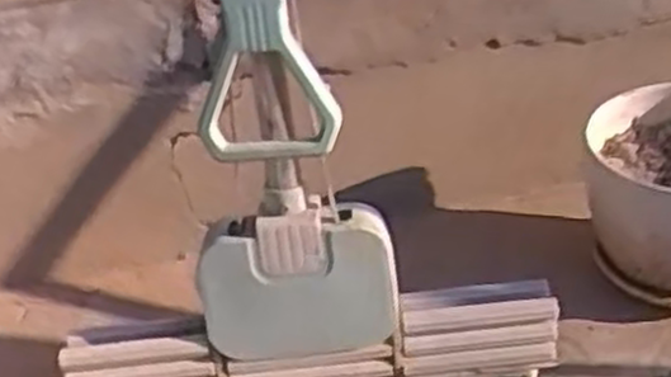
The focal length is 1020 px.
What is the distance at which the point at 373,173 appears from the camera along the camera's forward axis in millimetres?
952

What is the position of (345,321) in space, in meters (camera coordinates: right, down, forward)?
(0.007, 0.097, 0.740)

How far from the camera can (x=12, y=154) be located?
0.924 m

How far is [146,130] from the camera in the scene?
36.44 inches

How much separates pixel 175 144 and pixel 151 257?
0.126 metres

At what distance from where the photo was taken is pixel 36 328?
0.948 metres

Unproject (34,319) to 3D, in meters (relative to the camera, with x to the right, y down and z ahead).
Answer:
(-0.282, 0.123, 0.955)

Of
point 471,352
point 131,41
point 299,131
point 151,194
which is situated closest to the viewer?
point 299,131

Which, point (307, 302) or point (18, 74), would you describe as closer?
point (307, 302)

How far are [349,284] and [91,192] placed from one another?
1.116 ft

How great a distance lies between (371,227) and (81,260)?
376 millimetres

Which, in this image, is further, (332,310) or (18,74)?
(18,74)

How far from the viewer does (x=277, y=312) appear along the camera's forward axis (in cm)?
74.3

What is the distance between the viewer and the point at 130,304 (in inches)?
37.06

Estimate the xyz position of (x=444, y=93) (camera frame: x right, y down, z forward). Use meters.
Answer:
(0.098, -0.085, 0.912)

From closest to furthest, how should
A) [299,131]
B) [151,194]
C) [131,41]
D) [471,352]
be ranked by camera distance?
[299,131], [471,352], [131,41], [151,194]

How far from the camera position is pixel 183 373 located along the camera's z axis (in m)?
0.769

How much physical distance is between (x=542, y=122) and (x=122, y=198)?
39.6 cm

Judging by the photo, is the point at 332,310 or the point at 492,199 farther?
the point at 492,199

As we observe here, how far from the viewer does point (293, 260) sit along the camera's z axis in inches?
28.40

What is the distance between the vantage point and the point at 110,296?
3.138 feet

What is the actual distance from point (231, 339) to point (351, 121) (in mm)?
259

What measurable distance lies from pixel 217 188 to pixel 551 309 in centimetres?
34.6
